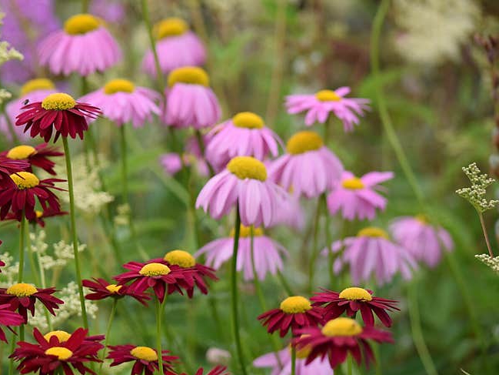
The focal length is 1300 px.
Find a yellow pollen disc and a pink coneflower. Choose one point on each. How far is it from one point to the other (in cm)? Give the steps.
Yellow pollen disc: at (247, 168), depth ≈ 78.2 cm
Pink coneflower: at (327, 106), depth ≈ 89.4 cm
Gap across the image ≈ 8.0 cm
Depth gap = 89.4 - 78.2 = 11.2 cm
Total distance = sqrt(gap across the image^2 + depth gap^2) = sqrt(8.0^2 + 11.2^2) = 13.8 cm
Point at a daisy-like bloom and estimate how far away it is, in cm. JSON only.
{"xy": [340, 341], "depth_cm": 61.2}
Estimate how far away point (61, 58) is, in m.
1.006
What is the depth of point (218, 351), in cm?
97.5
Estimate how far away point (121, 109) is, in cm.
92.2
